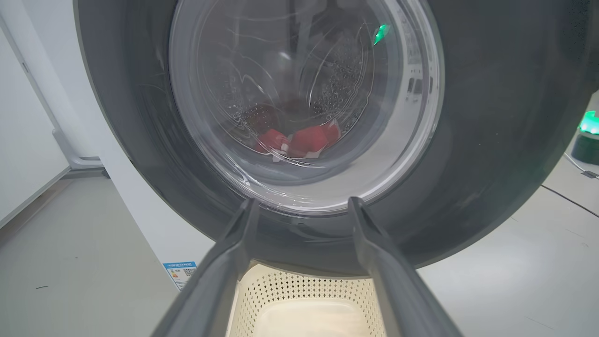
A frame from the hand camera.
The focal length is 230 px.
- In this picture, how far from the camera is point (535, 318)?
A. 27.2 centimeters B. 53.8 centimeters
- B.
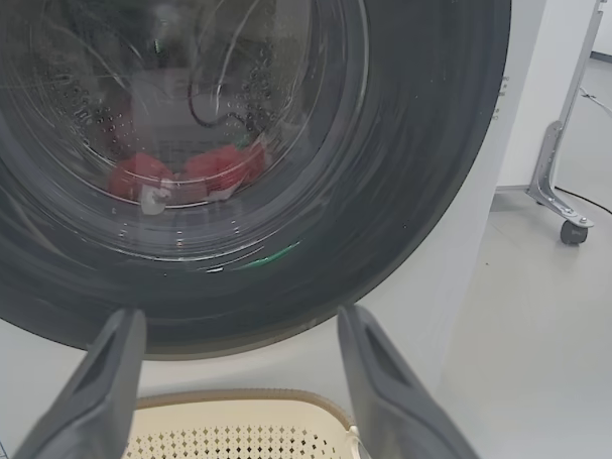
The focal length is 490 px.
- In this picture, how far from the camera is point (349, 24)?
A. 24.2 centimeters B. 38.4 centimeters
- B.
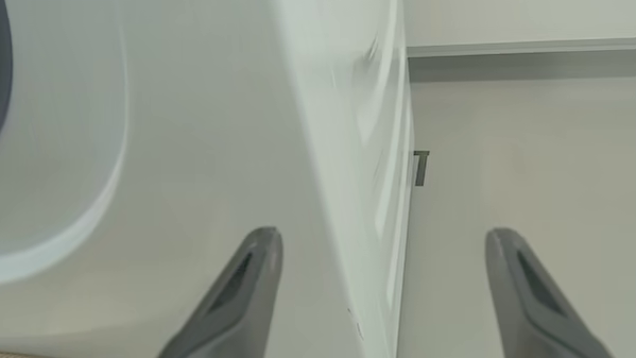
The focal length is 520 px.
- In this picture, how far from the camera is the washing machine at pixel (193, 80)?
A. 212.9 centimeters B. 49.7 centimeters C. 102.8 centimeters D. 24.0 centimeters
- D.
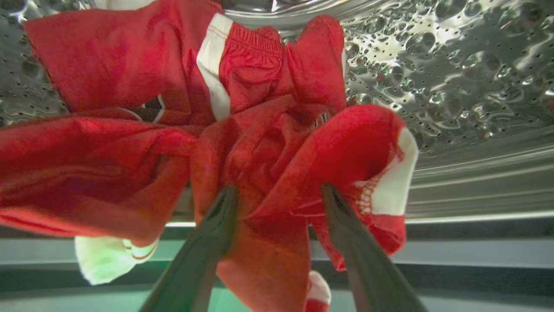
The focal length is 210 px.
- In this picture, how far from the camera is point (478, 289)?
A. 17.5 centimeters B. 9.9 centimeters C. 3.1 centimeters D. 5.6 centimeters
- A.
